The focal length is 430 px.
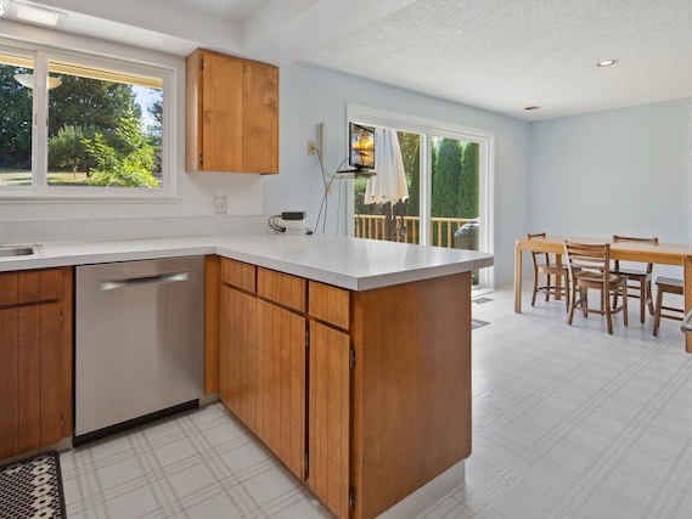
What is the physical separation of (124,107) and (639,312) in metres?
5.11

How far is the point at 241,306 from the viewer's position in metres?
2.04

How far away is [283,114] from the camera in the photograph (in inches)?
134

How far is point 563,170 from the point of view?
5.97 m

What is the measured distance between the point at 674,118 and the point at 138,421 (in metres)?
6.13

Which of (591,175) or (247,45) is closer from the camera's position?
(247,45)

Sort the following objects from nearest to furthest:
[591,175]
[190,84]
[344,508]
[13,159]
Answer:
[344,508]
[13,159]
[190,84]
[591,175]

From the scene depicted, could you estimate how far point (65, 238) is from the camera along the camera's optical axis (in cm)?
241

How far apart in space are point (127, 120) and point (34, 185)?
0.68 metres

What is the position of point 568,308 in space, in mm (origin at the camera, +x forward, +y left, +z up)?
(4333, -2230, -489)

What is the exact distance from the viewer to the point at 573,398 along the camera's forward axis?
2.53 meters

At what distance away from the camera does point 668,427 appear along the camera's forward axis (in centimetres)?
220

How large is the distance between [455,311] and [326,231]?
7.30 feet

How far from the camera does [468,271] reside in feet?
5.49

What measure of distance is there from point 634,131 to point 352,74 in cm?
377

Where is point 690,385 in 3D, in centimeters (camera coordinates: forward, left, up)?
(269, -213, -79)

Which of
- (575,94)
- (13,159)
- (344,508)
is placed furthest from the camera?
(575,94)

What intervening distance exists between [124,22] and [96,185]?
0.94 m

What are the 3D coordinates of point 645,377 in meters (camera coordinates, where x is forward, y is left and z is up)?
(2.83, -1.96, -0.77)

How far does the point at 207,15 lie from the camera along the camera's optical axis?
8.34ft

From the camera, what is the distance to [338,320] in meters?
1.39

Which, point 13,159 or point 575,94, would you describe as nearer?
point 13,159

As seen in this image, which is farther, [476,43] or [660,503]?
[476,43]
